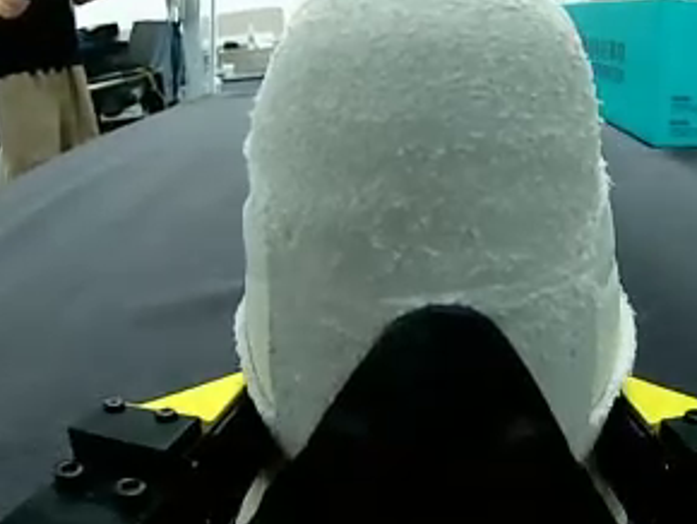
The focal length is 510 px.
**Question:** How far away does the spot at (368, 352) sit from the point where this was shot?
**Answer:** Roughly 71 millimetres.

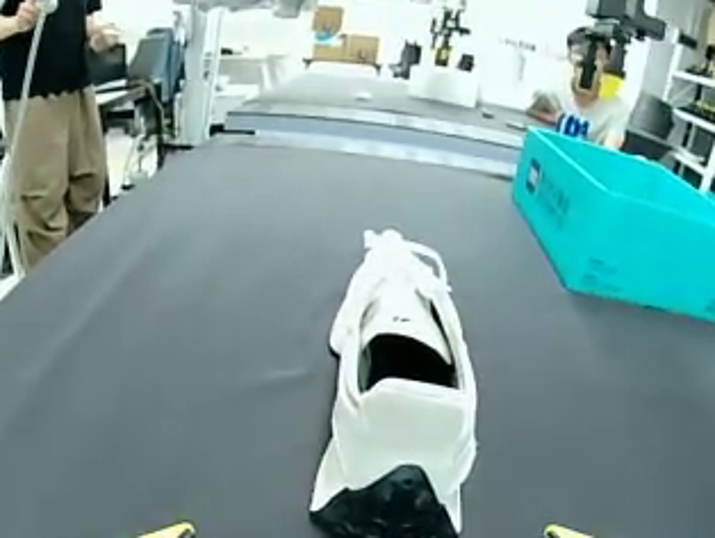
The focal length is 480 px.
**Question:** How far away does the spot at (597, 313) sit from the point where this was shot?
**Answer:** Roughly 521 millimetres.

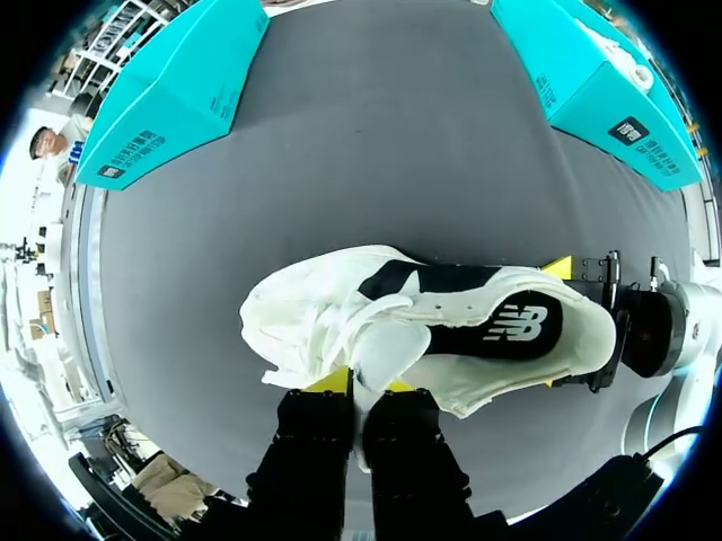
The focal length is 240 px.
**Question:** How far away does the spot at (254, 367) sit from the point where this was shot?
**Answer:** Roughly 243 millimetres.

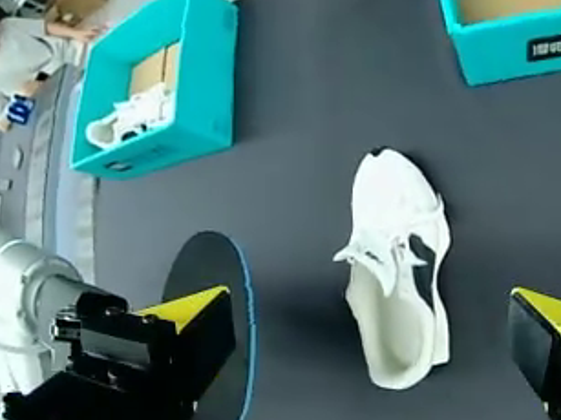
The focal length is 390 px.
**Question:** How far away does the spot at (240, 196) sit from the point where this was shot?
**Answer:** Roughly 637 millimetres.

